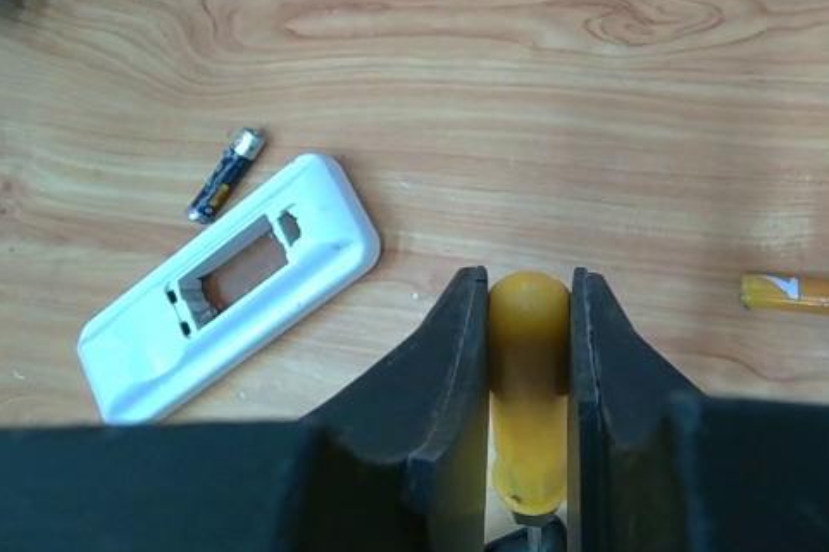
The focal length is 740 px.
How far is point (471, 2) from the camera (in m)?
0.273
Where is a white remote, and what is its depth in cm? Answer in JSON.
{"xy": [233, 285], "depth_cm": 28.1}
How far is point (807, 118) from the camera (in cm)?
23.2
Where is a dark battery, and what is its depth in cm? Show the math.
Position in the image: (224, 175)
Endpoints: (195, 221), (257, 130)
Apparent size = √((257 - 195)² + (221 - 130)²) = 110 px
Real size ≈ 4.4 cm
Distance from the camera = focal length × real size / apparent size = 740 × 4.4 / 110 = 29.6 cm
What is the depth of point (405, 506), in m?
0.050
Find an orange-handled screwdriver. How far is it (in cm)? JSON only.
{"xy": [526, 368], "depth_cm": 12.6}
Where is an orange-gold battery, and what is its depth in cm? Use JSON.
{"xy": [817, 294], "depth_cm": 21.7}
